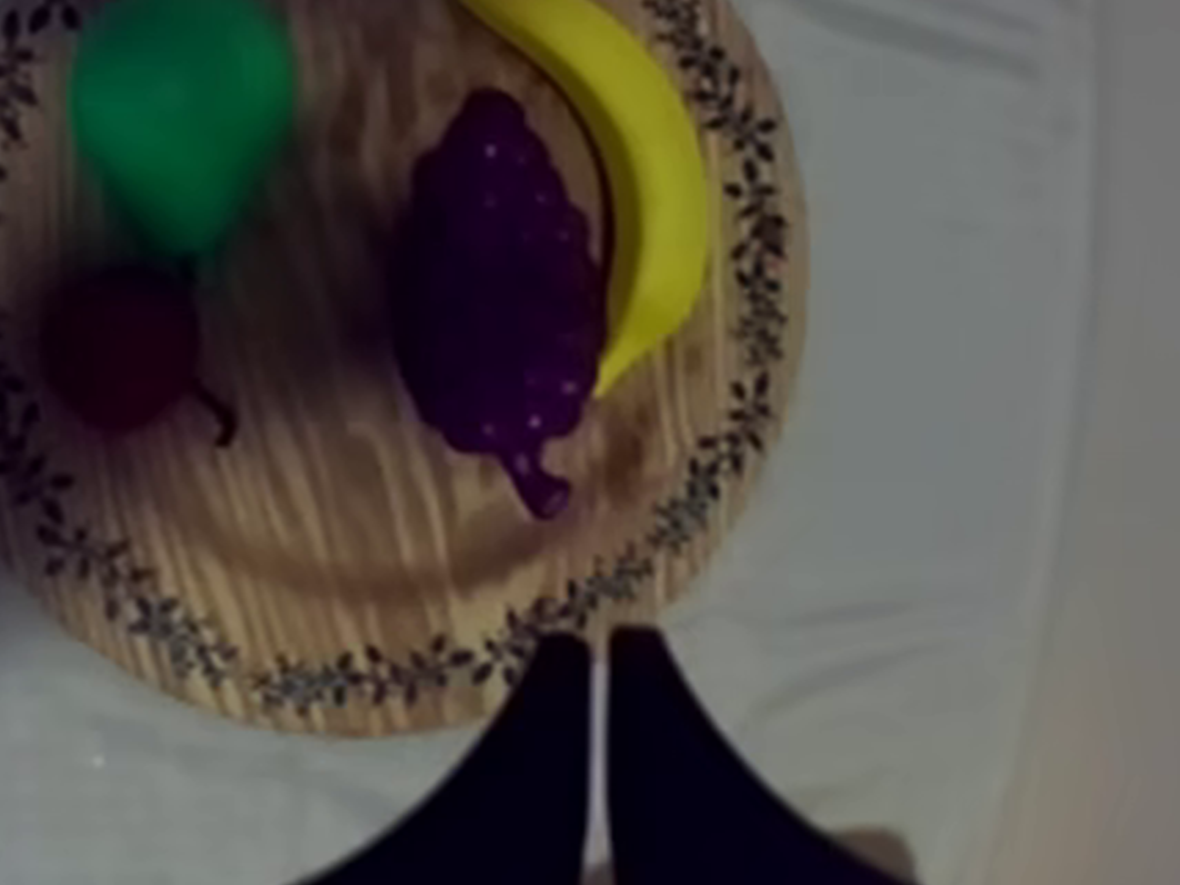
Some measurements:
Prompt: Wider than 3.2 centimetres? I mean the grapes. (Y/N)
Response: Y

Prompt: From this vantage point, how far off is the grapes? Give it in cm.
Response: 30.8 centimetres

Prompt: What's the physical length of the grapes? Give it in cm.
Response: 11.6 centimetres

